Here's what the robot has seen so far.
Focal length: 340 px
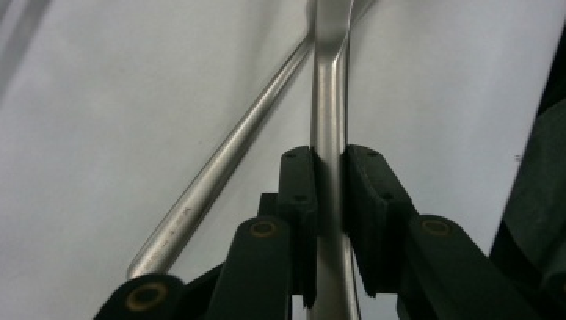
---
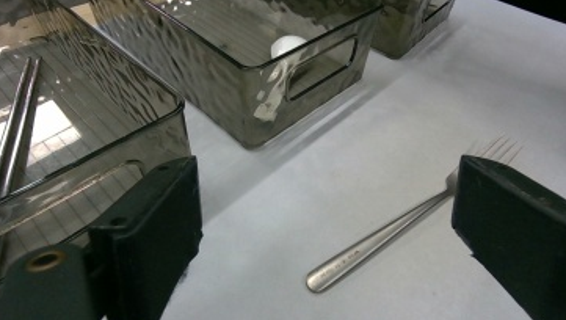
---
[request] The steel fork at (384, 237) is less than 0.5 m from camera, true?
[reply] yes
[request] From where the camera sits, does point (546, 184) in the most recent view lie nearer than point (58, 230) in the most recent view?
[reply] no
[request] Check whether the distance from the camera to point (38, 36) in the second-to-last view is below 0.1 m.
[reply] no
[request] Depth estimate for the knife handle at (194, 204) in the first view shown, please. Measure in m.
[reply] 0.144
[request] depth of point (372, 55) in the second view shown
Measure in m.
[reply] 0.367
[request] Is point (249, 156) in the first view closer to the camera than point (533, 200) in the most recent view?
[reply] no
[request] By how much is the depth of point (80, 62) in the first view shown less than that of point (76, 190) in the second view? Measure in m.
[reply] 0.022
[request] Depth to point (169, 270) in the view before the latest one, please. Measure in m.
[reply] 0.144
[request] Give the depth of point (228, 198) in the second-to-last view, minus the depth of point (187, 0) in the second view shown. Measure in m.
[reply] -0.272
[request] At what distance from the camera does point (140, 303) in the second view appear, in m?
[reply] 0.068
